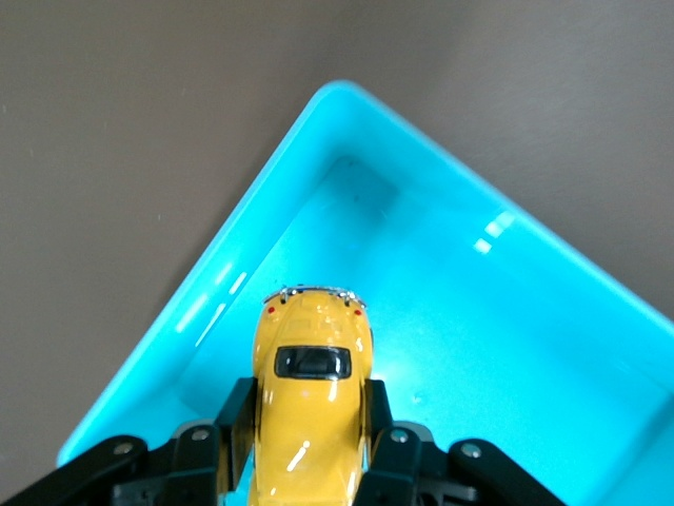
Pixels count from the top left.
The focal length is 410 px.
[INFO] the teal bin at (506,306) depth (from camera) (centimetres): 28.5
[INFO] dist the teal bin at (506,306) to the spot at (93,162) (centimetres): 31.4
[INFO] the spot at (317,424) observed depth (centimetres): 13.7
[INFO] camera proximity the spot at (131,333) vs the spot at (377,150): spot at (377,150)
